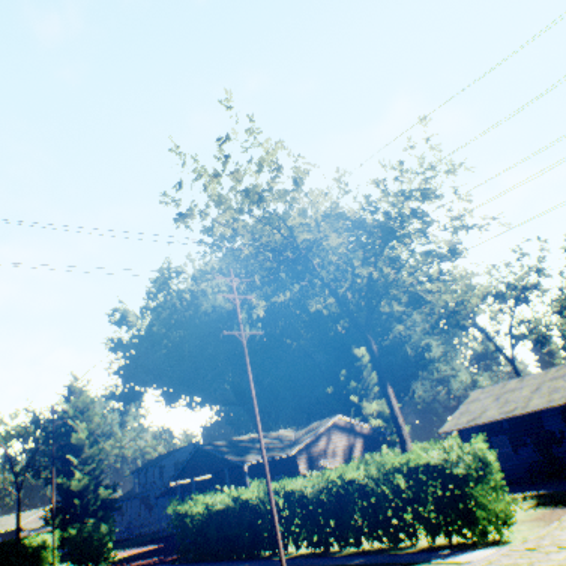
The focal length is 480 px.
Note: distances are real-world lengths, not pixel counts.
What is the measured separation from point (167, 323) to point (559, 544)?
59.0 metres

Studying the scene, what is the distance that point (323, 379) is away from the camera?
63633 millimetres

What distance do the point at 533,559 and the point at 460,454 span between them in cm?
351

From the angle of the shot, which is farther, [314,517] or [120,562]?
[120,562]

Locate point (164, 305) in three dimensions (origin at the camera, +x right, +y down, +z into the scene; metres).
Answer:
(-17.30, 3.07, 70.30)

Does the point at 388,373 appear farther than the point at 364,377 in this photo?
Yes

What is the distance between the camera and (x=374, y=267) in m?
37.8

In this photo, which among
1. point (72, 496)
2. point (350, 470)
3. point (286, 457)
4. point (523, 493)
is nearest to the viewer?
point (350, 470)

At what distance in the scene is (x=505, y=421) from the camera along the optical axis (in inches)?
1172

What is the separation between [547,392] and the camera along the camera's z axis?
2873 cm

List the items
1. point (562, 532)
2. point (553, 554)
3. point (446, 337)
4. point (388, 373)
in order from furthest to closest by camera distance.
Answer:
point (446, 337)
point (388, 373)
point (562, 532)
point (553, 554)

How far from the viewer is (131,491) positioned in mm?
82809

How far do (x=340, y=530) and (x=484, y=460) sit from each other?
6.60 m

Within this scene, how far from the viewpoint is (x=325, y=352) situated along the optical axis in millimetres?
64241

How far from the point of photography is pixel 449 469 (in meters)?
17.7

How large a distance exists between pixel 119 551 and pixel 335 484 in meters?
35.8

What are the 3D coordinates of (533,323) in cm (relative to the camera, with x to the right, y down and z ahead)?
(2631, 407, 5157)

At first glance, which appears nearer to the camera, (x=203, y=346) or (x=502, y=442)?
(x=502, y=442)

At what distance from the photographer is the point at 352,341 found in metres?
63.5

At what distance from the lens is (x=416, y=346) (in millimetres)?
69386

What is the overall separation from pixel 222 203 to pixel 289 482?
69.7 ft

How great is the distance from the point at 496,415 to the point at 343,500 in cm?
1340

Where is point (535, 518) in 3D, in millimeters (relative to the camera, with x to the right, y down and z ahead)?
(8938, 8272, 18123)
